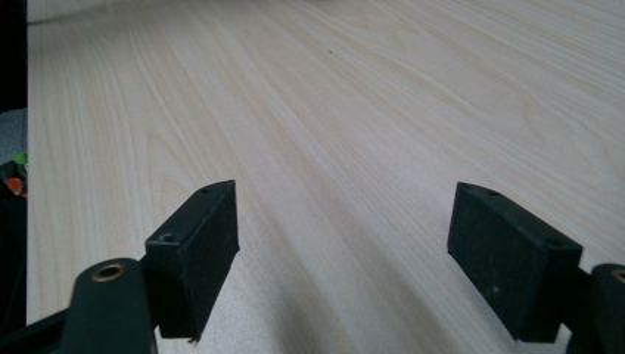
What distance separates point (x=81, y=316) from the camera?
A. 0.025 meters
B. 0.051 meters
B
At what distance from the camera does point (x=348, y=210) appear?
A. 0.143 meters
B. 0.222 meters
A
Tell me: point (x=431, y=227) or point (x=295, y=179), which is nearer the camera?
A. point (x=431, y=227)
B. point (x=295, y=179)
A
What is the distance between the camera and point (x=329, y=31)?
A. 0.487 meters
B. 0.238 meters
B
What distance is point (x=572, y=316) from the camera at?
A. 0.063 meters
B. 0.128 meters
A
